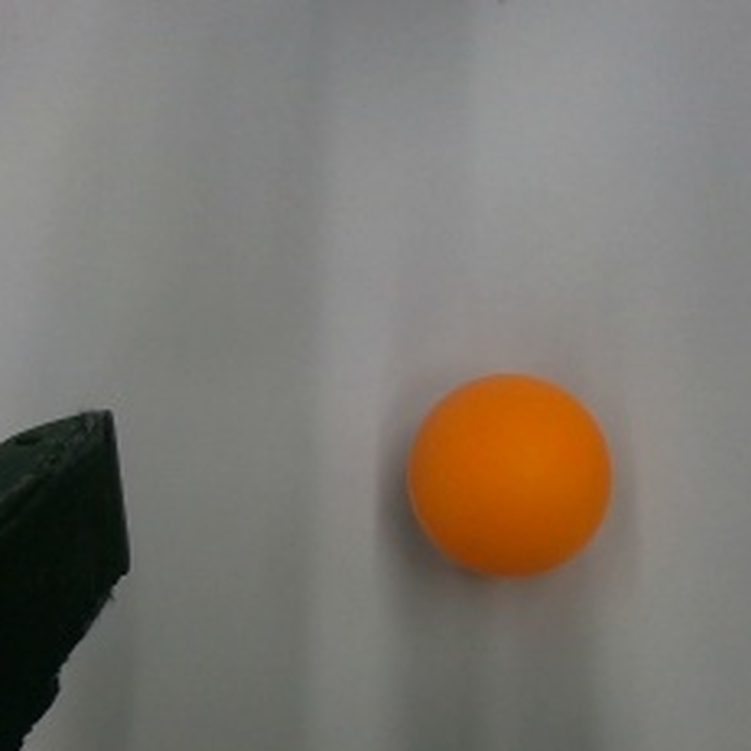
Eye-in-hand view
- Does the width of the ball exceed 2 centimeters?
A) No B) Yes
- B
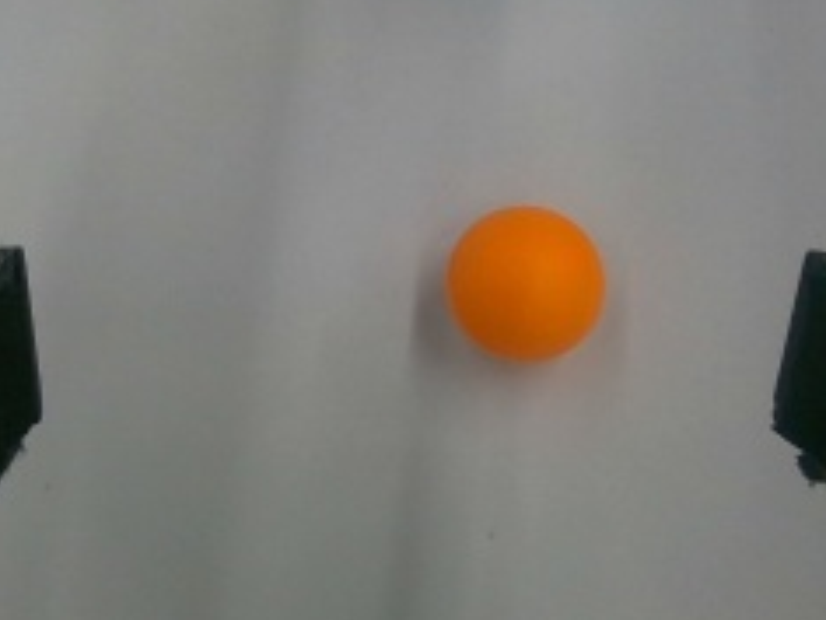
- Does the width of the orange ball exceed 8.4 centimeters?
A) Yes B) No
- B
